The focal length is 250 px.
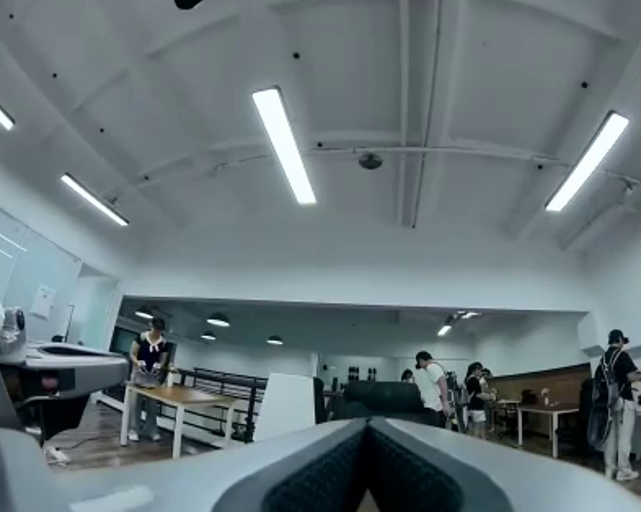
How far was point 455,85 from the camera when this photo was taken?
1910 millimetres

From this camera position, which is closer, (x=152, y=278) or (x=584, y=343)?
(x=584, y=343)

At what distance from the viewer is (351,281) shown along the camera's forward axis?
11.499 ft

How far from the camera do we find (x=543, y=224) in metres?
2.881

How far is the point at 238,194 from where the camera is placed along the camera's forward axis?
13.277 feet

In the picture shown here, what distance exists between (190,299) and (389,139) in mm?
3916

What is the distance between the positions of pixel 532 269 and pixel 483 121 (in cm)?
236.5

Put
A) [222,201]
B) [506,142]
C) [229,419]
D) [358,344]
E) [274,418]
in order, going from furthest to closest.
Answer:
[358,344] → [222,201] → [229,419] → [506,142] → [274,418]

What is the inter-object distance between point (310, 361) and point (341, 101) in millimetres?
4642

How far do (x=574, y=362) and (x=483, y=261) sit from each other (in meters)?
2.698

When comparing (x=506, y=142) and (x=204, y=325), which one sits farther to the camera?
(x=204, y=325)

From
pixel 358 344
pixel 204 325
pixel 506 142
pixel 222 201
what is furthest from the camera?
pixel 204 325

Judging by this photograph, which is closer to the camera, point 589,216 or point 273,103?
point 273,103

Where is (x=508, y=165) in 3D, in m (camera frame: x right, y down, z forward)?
(2.181, -1.190, 2.410)

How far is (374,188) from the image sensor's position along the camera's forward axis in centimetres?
339.0

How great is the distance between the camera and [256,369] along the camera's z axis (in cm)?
519.1

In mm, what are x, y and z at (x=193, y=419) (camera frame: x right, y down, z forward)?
(-2347, 2722, 3600)

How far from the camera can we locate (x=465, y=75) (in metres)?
1.801

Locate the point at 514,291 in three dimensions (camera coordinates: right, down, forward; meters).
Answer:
(2.769, 0.427, 2.834)

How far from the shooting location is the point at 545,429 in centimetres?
305.9

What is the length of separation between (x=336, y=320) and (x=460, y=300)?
2.985m

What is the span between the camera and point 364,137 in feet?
9.086

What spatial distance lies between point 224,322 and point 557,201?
6350mm
